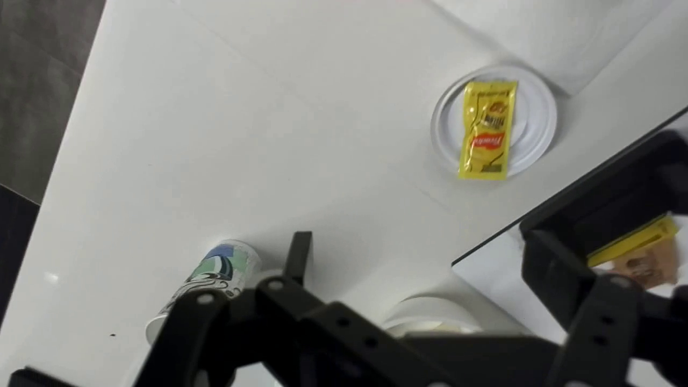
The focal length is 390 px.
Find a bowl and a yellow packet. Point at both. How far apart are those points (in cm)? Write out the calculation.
Bowl: pixel (430, 307), depth ~ 40.5 cm
Yellow packet: pixel (488, 129), depth ~ 31.3 cm
Difference in the image plane ~ 17.0 cm
Depth difference = 40.5 - 31.3 = 9.2 cm
Total distance = sqrt(difference in the image plane**2 + depth difference**2) = sqrt(17.0**2 + 9.2**2) = 19.3 cm
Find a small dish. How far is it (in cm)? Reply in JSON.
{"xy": [529, 140], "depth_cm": 31.7}
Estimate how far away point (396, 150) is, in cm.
34.6
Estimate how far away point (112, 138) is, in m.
0.38
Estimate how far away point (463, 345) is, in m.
0.09
